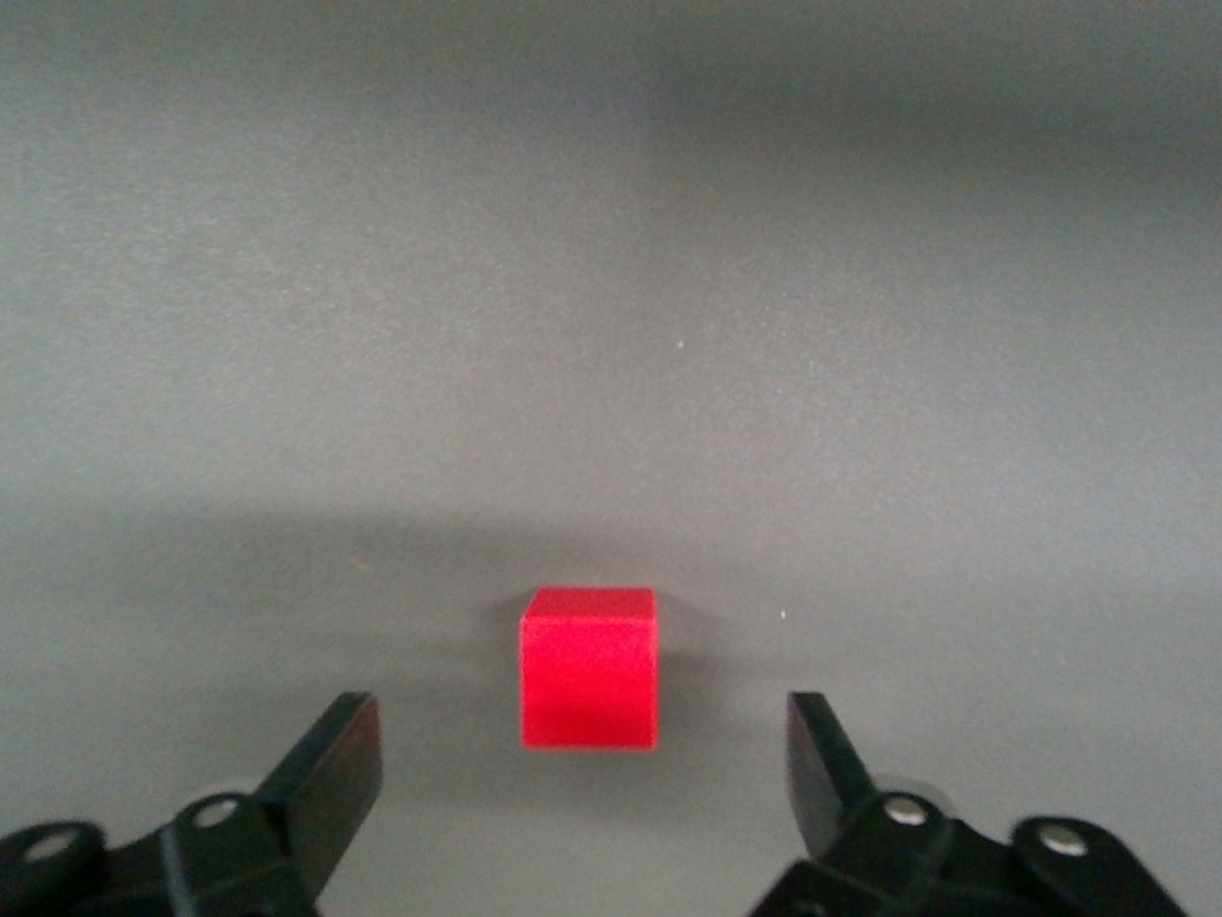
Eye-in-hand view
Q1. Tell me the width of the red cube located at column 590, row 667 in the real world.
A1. approx. 3.6 centimeters

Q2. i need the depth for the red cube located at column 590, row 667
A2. approx. 19.3 centimeters

